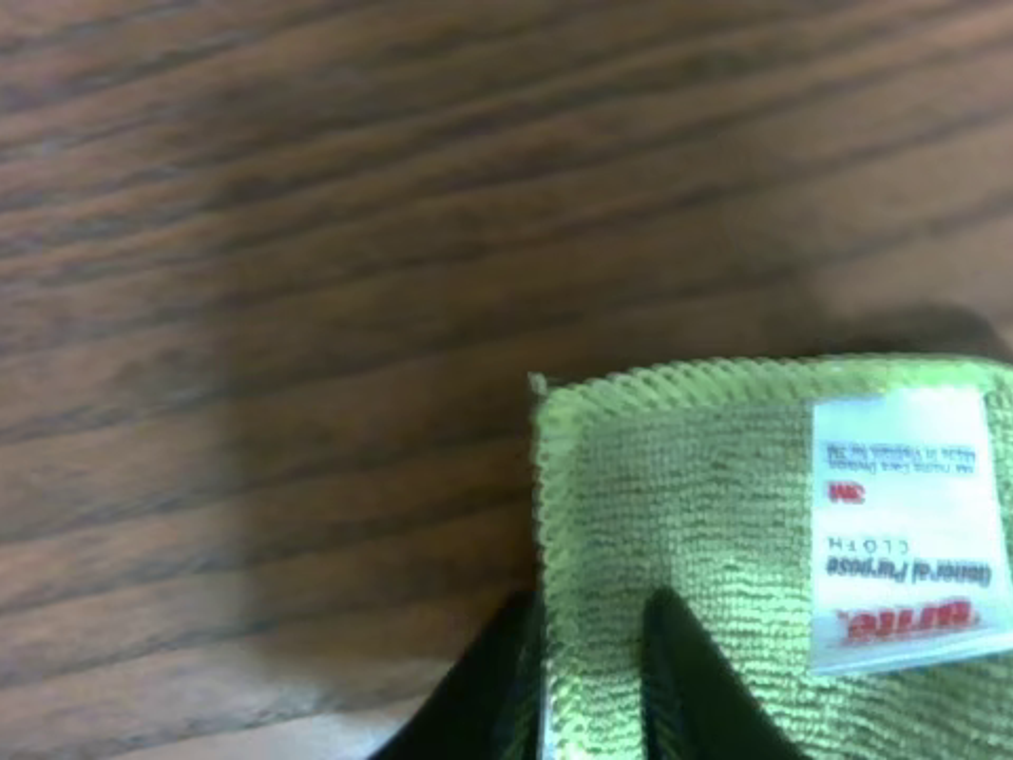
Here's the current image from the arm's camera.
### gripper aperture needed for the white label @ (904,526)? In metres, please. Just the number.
0.025

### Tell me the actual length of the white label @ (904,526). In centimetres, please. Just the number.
3.7

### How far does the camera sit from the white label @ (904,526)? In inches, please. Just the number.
3.5

